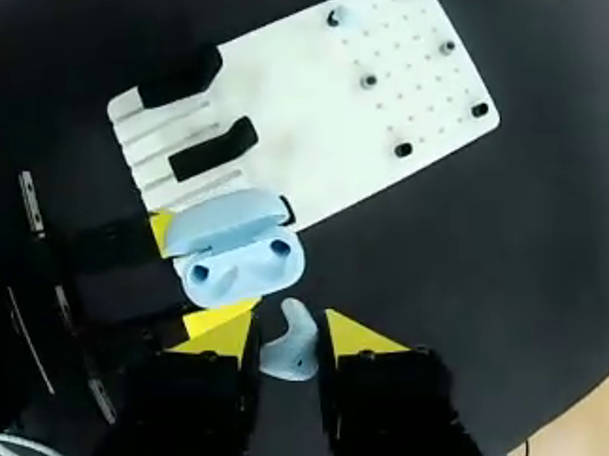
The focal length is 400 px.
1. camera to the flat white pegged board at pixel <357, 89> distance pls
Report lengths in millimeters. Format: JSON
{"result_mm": 298}
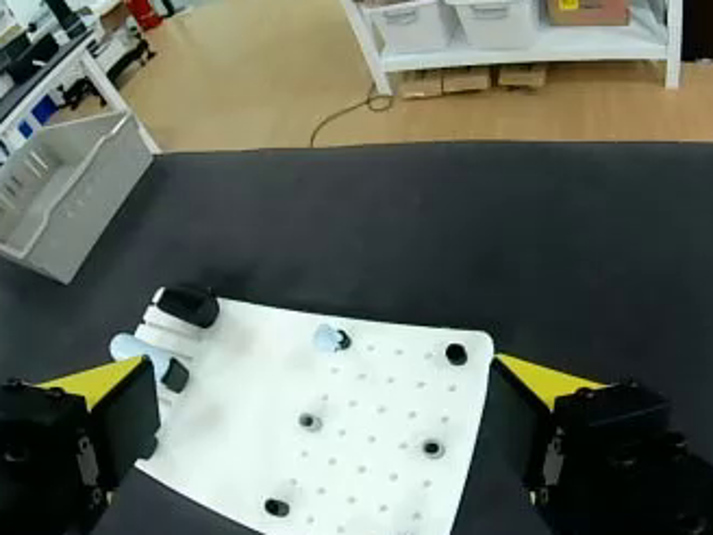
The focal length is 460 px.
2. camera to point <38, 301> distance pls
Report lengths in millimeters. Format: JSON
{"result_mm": 486}
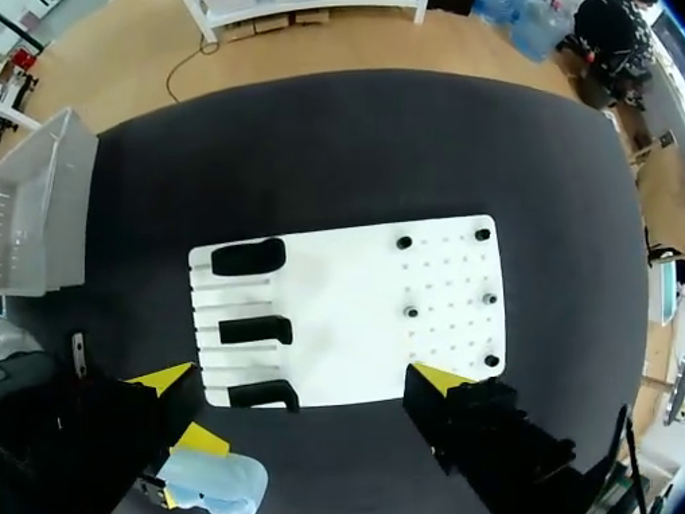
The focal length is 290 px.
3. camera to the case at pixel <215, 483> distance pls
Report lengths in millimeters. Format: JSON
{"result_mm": 76}
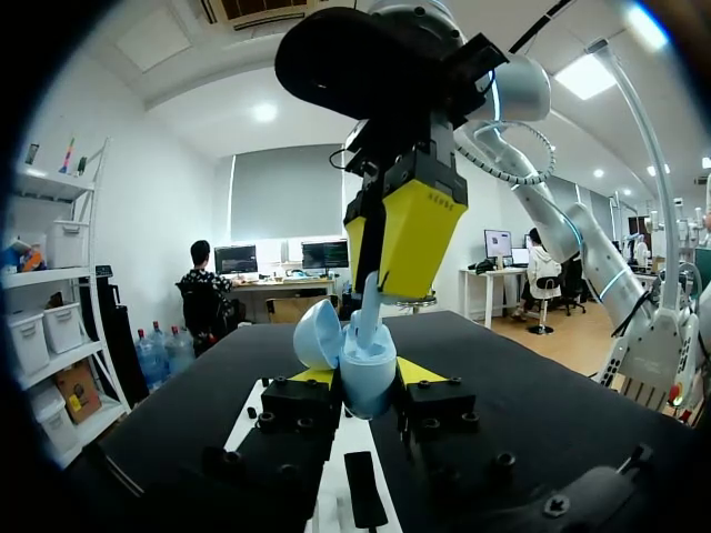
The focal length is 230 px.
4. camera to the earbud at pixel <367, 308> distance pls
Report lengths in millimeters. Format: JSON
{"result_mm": 90}
